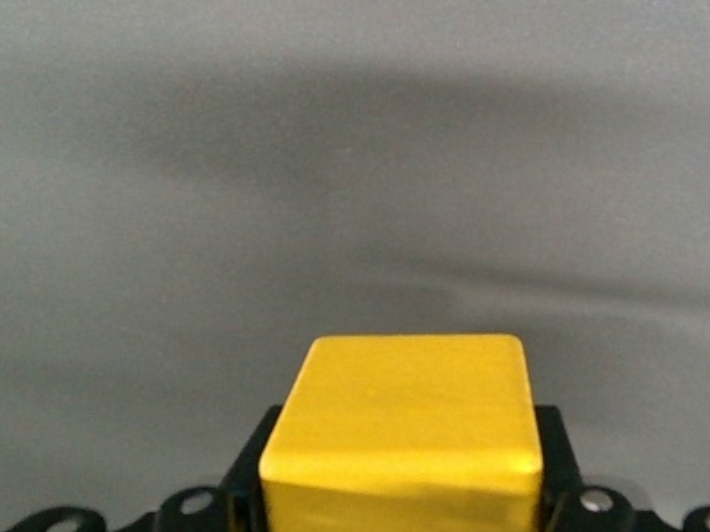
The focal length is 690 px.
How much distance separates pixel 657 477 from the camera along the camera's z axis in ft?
0.700

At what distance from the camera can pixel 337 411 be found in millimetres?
135

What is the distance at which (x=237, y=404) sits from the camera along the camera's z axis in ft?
0.803

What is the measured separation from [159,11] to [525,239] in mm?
124

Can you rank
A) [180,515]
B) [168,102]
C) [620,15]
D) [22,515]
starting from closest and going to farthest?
[180,515], [620,15], [168,102], [22,515]

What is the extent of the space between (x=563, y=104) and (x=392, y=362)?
85mm

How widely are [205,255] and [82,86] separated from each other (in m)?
0.063

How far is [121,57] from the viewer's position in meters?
0.208

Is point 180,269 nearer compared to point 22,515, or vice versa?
point 180,269

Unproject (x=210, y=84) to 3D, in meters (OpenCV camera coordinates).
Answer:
(-0.042, -0.053, 0.204)

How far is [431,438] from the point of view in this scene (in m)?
0.124

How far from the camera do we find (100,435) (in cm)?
26.6

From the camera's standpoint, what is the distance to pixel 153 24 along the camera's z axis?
0.201 m

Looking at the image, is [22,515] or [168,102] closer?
[168,102]

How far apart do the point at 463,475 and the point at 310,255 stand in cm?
10.9

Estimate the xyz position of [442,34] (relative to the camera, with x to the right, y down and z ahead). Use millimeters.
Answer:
(23, -62, 180)

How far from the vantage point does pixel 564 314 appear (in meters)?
0.201
